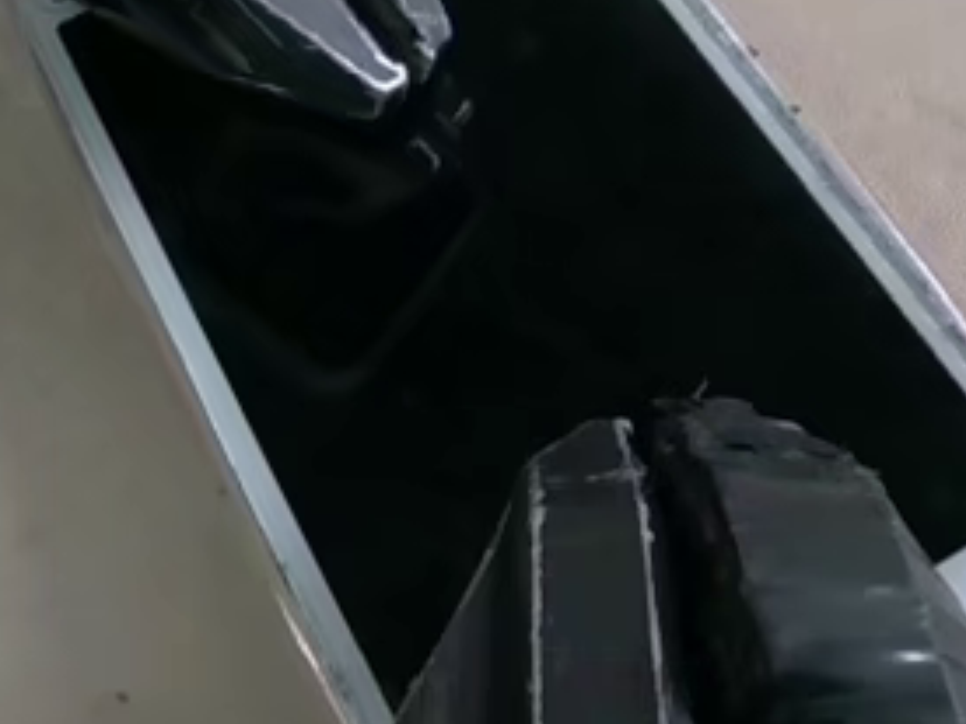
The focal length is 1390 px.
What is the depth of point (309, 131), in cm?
12.2
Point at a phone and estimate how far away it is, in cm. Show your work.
Position in the image: (603, 222)
Endpoints: (278, 565), (825, 151)
Apparent size = √((825 - 278)² + (565 - 151)²) = 686 px
Physical size ≈ 5.9 cm
Distance = focal length · physical size / apparent size = 1390 · 5.9 / 686 = 12.0 cm
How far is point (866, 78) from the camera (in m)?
0.132
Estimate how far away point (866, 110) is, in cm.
13.1
